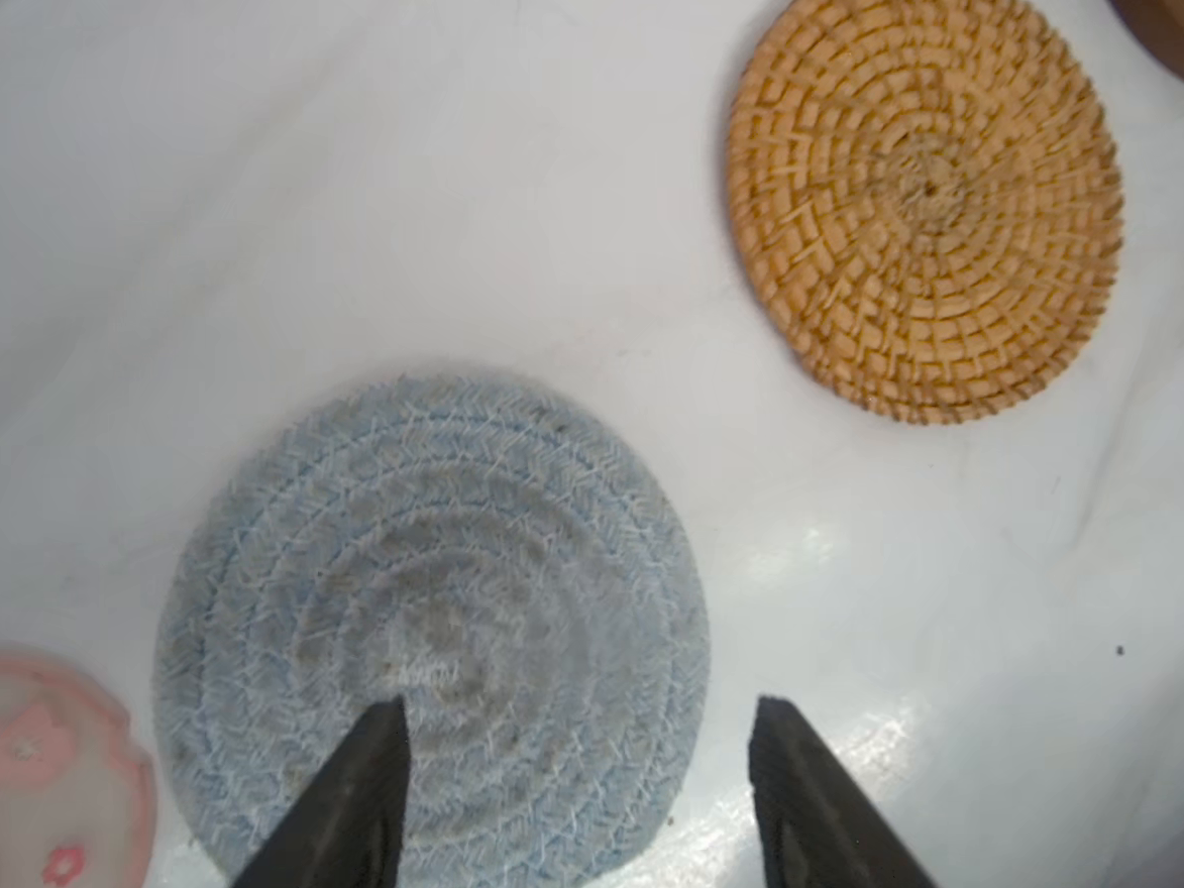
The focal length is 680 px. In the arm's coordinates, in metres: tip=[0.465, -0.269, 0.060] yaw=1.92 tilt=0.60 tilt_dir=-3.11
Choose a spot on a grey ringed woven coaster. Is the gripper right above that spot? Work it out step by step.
Grey ringed woven coaster: pixel (432, 596)
Spot straight below the gripper: (539, 643)
Gap right in the image ≈ -0.022 m
Gap up in the image ≈ 0.010 m
Image right, in the arm's axes = (cos(yaw), sin(yaw)) = (cos(1.92), sin(1.92)) = (-0.342, 0.940)
Image up, in the arm's axes = (-sin(yaw), cos(yaw)) = (-0.940, -0.342)
Move = gap right * image right + gap up * image up = -0.022 * (-0.342, 0.940) + 0.010 * (-0.940, -0.342) = (-0.002, -0.024) m
Target = tip + move = (0.465, -0.269) + (-0.002, -0.024) = (0.463, -0.293) m
Length of the move = sqrt((-0.002)^2 + (-0.024)^2) = 0.024 m
Lined up (within 0.02 m)? 0.024 >= 0.02, so no
